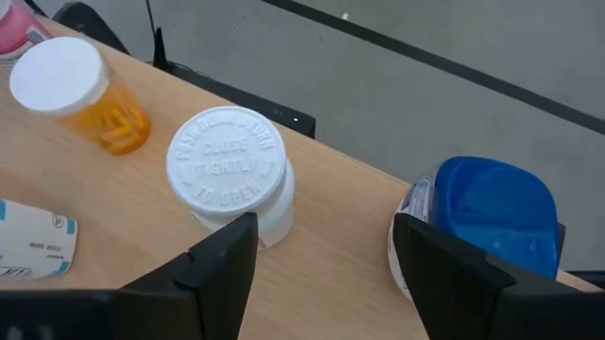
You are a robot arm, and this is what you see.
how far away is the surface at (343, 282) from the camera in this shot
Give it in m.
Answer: about 0.186 meters
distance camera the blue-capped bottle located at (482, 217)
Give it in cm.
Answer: about 11.1 centimeters
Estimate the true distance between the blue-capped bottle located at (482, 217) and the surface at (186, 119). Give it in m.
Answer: about 0.193 meters
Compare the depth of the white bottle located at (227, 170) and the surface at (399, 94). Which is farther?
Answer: the surface at (399, 94)
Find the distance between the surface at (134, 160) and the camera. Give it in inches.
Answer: about 8.3 inches
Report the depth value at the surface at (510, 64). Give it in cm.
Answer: about 139.9 centimeters
